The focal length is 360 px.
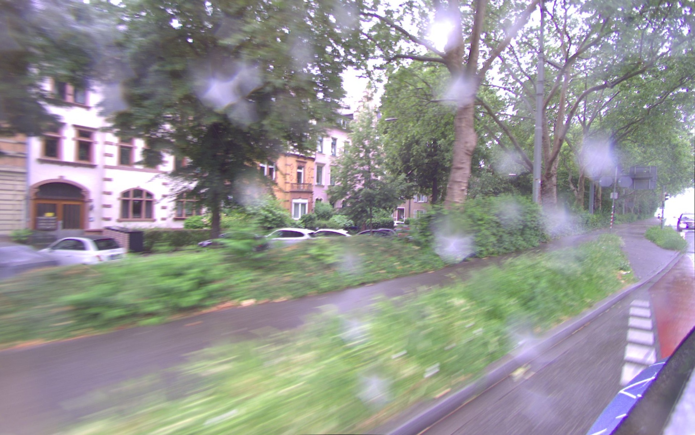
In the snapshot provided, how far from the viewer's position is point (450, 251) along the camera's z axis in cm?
970

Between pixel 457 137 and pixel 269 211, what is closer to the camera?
pixel 457 137

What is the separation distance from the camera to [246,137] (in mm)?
17294

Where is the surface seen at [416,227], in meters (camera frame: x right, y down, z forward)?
(1.92, 0.34, 9.31)

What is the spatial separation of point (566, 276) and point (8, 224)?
27479mm

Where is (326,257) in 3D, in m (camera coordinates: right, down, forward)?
(-0.32, 0.82, 6.97)

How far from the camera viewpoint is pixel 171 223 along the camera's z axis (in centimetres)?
2806

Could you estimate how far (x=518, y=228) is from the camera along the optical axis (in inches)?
545

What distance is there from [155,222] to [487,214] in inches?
949

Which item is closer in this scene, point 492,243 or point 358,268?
point 358,268

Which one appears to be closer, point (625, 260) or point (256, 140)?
point (625, 260)

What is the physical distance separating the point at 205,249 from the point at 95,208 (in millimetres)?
23752

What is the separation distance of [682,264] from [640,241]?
855 cm

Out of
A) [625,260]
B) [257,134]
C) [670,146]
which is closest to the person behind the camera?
[625,260]

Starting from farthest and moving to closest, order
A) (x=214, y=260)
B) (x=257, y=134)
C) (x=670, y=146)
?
(x=670, y=146) → (x=257, y=134) → (x=214, y=260)

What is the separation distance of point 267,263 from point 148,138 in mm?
11393

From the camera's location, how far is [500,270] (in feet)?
21.2

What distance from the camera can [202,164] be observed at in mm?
13913

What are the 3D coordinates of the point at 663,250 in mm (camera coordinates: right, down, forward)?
(13135, 1446, 14708)

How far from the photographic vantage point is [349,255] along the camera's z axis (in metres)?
7.25

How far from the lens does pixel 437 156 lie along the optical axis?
101 ft

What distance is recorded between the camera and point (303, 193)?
37.2 meters

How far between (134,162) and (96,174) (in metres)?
12.7
